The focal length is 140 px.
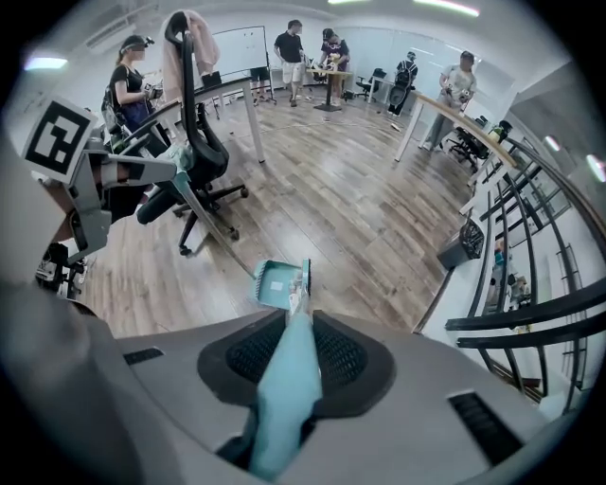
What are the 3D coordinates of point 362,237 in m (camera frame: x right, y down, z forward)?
(0.391, -0.025, 0.893)

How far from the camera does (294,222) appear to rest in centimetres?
94.8

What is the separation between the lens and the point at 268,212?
38.91 inches

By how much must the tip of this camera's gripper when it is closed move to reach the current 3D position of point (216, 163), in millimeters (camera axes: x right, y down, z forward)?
(-413, -433, 481)

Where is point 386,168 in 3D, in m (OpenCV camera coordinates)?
(0.857, -0.742, 1.237)

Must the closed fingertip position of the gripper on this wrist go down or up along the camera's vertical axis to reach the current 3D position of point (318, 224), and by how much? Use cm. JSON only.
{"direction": "up", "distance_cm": 16.0}

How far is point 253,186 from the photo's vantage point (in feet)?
3.661

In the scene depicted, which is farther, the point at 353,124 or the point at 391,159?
the point at 353,124

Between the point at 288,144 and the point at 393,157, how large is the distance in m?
1.211

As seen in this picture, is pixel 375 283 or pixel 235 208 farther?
pixel 235 208

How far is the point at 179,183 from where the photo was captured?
0.172 meters

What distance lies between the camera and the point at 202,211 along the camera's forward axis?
0.808ft

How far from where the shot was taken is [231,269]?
808 millimetres

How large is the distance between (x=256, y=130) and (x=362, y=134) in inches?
56.59

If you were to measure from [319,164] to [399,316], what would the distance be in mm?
1339

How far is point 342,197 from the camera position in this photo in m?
1.045

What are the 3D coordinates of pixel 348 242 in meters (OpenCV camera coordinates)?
(0.295, 0.005, 0.879)

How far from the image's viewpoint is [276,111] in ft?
6.776

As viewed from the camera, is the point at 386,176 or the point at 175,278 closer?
the point at 175,278

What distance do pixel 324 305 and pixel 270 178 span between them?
3.465 feet

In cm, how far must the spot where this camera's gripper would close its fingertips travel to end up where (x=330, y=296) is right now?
69.8

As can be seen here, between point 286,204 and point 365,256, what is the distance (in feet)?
2.119

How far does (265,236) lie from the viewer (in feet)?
2.966

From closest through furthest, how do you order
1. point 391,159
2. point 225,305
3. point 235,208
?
point 225,305 < point 235,208 < point 391,159

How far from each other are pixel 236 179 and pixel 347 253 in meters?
1.122

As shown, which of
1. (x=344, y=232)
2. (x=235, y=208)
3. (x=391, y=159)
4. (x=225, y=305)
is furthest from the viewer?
(x=391, y=159)

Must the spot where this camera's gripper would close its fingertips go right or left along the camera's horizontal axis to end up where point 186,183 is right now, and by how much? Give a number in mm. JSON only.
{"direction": "left", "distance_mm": 180}
